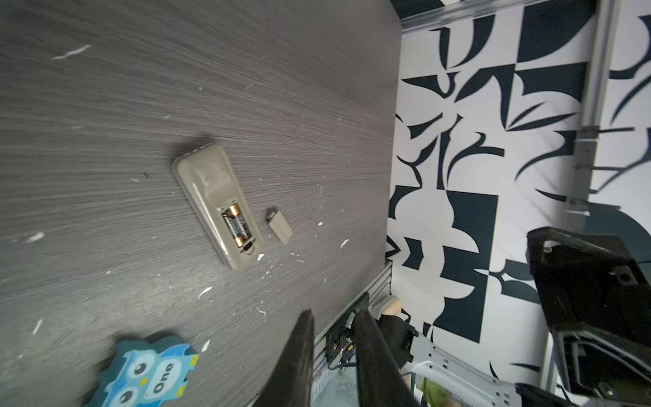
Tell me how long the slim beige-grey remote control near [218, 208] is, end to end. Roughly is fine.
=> 13 cm
